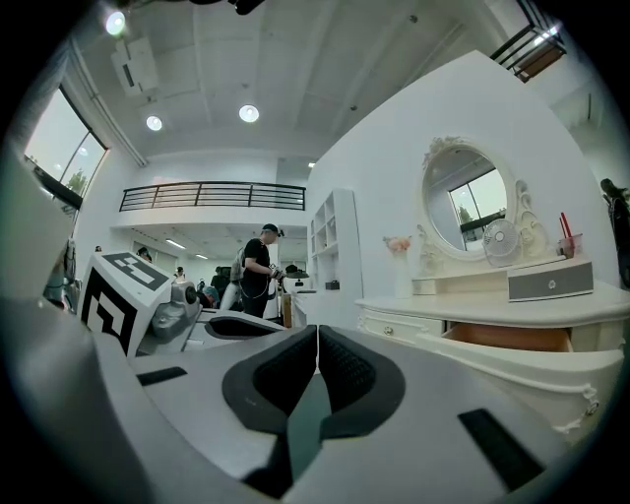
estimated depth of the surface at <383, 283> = 117.5 cm
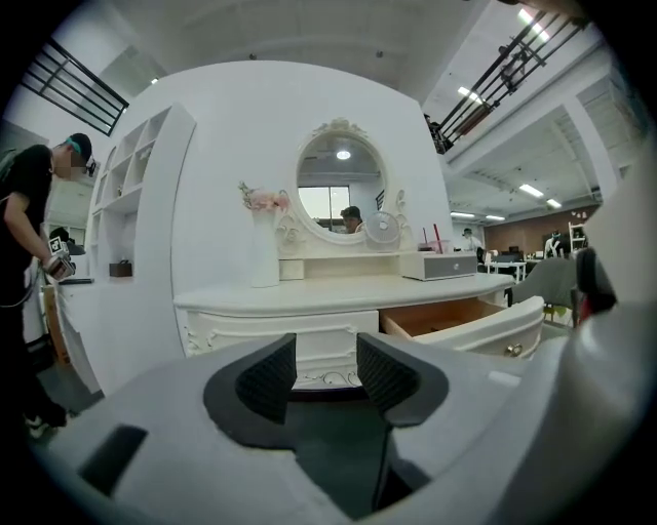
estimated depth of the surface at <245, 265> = 73.1 cm
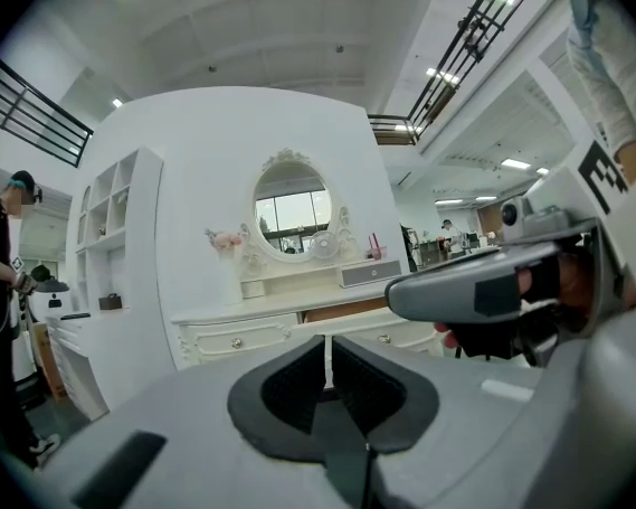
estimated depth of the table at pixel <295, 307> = 51.1 cm
